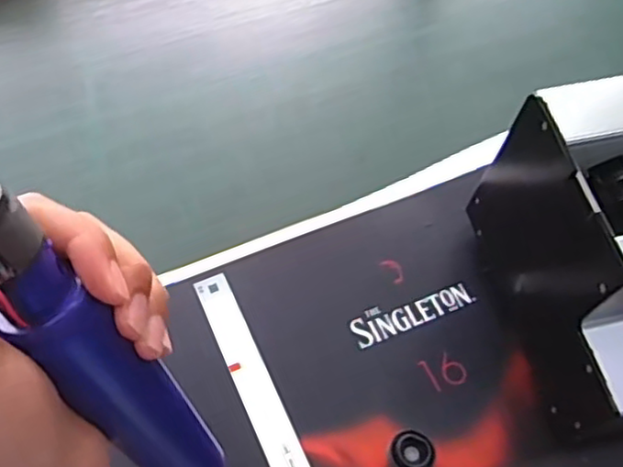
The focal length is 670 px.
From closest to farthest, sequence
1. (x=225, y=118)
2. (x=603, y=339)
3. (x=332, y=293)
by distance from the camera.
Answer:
(x=603, y=339) → (x=332, y=293) → (x=225, y=118)

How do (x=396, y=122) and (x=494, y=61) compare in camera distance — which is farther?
(x=494, y=61)

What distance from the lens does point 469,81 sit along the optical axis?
62.5 cm

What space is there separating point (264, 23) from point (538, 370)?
39.9 centimetres

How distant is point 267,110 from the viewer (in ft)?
1.912

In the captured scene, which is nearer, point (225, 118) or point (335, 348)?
point (335, 348)

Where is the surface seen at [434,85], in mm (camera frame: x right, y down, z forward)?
(111, -135, 623)

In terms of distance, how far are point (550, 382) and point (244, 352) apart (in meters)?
0.209

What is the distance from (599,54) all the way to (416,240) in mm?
264

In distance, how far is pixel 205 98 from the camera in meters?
0.585

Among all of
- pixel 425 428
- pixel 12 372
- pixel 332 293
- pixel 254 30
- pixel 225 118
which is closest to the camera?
pixel 12 372

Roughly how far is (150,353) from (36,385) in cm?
4.4

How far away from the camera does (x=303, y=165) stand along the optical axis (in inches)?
21.45

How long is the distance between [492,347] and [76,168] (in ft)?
1.143

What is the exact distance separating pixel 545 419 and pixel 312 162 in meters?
0.258

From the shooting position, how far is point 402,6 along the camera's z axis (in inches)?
26.82

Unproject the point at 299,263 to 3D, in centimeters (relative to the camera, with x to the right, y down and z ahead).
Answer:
(-1.0, 2.3, 49.7)

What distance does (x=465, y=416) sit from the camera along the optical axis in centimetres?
45.2

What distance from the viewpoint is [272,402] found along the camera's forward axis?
0.445 m

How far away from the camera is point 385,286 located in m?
0.496

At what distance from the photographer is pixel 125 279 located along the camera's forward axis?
22.3cm

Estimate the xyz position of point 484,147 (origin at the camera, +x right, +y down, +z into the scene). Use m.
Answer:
(0.119, -0.059, 0.470)

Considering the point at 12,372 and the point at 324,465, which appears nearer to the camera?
the point at 12,372
